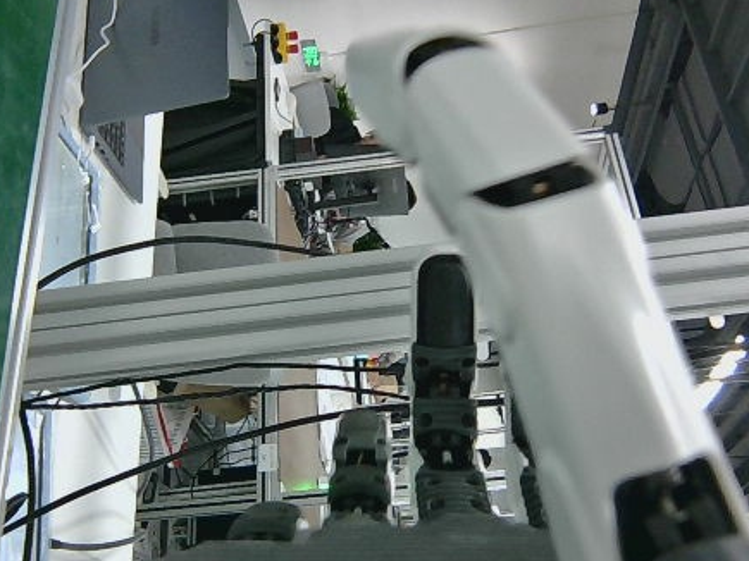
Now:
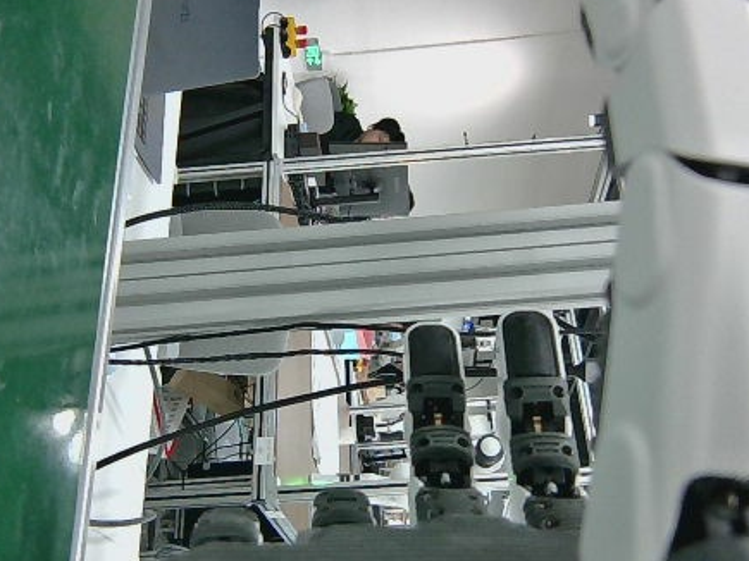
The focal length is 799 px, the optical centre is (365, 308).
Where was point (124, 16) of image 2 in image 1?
[36, 79]
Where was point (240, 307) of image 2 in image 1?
[177, 350]
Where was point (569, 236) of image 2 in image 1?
hidden
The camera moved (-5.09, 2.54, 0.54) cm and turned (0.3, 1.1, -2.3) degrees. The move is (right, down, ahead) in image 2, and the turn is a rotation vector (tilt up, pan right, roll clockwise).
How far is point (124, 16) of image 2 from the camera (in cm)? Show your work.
In image 1: (36, 79)
Lens distortion: small
Without the rotation = (36, 79) rotated by (-0.3, -1.1, 2.3) degrees = (28, 68)
Disparity in x = 28 - 124 = -96 px
Pixels from centre = 28 - 365 = -337 px
Depth = (focal length × move right - pixels from centre × move ahead) / disparity = (799 × (-5.09) - (-337) × 0.54) / (-96) = (-4066.91 - (-181.98)) / (-96) = -3884.93 / (-96) = 40.5 cm
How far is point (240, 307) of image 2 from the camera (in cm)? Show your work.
In image 1: (177, 350)
Lens distortion: small
Without the rotation = (177, 350) rotated by (-0.3, -1.1, 2.3) degrees = (159, 346)
Disparity in x = 159 - 240 = -81 px
Pixels from centre = 159 - 365 = -206 px
Depth = (focal length × move right - pixels from centre × move ahead) / disparity = (799 × (-5.09) - (-206) × 0.54) / (-81) = (-4066.91 - (-111.24)) / (-81) = -3955.67 / (-81) = 48.8 cm
